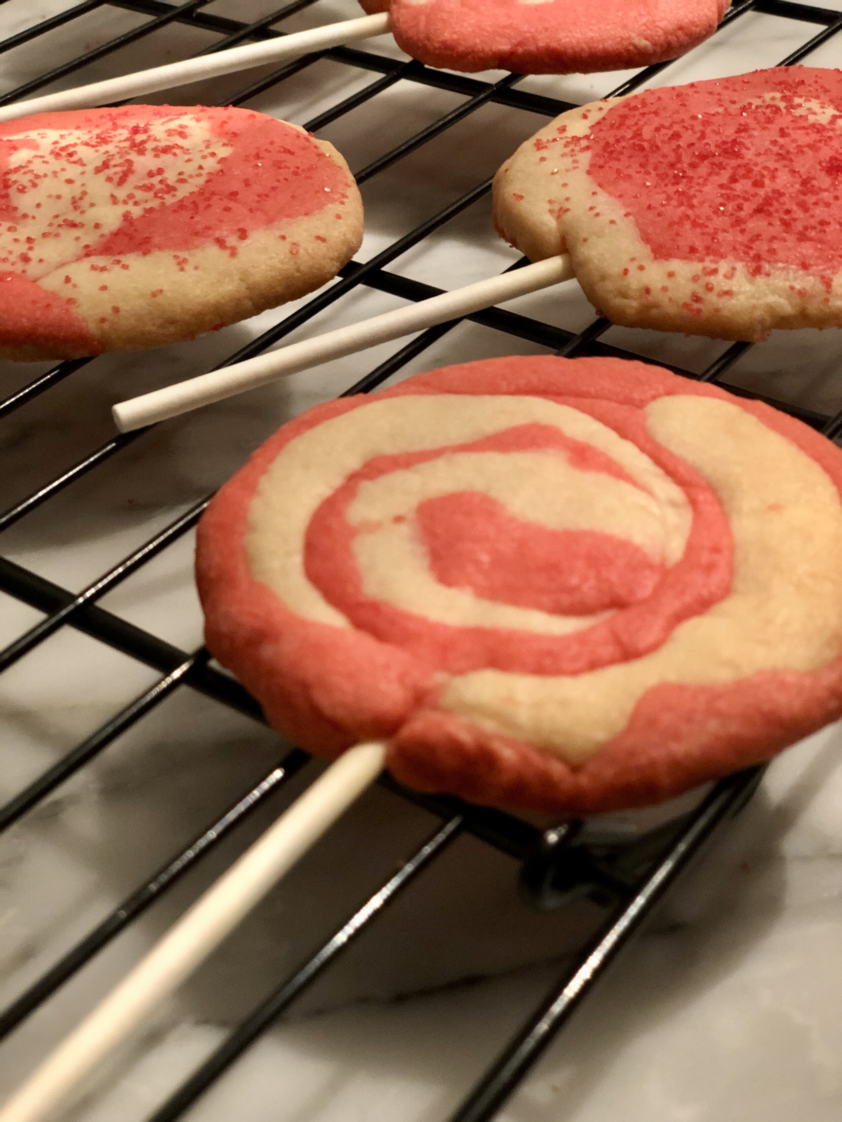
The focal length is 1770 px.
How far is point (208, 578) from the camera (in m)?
0.311
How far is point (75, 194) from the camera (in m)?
0.395
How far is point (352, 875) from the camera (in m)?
0.317
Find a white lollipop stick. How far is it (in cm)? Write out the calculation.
Pixel: (337, 341)
Edge pixels: (115, 422), (566, 267)
Size in pixels = sqrt((566 - 115)^2 + (422 - 267)^2) = 477 px
Actual size: about 9.5 cm
Depth = focal length * actual size / size in pixels = 1770 * 9.5 / 477 = 35.3 cm
